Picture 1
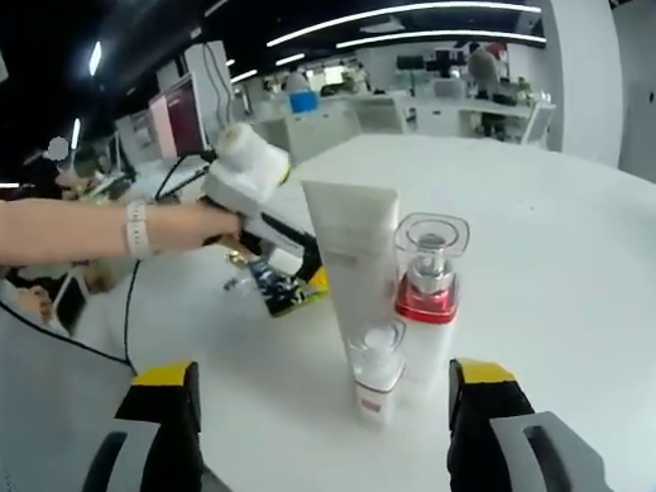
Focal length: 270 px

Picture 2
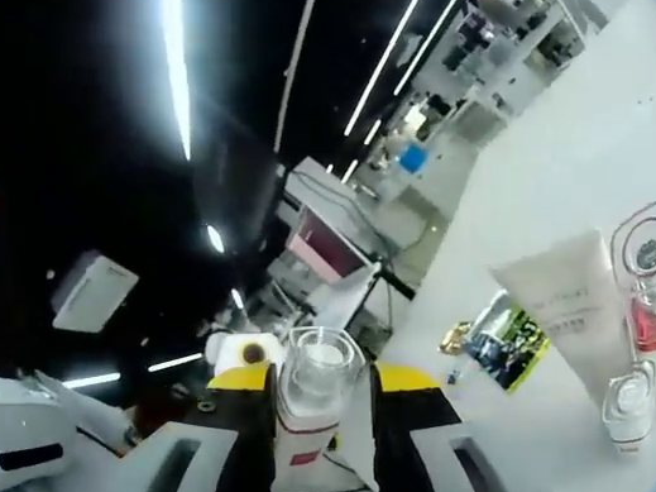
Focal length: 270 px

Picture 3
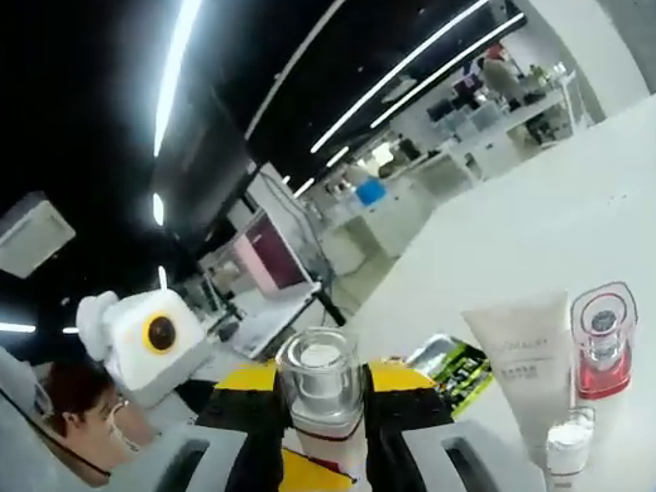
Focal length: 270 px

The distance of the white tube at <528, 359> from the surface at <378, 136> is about 523.6 centimetres.
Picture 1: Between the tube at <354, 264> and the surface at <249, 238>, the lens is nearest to the tube at <354, 264>.
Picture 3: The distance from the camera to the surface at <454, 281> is 52.3 centimetres.
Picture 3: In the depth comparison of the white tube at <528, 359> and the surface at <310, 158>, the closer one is the white tube at <528, 359>.
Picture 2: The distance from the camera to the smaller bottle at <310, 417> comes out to 9.4 centimetres.
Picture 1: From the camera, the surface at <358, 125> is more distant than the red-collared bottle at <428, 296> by 198.0 centimetres.
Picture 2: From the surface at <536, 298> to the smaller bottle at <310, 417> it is 11.4 centimetres.
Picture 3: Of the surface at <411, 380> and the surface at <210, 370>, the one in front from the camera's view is the surface at <411, 380>.
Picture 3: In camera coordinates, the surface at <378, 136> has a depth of 480.0 centimetres.
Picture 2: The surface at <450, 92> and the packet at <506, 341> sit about 516.0 centimetres from each other.
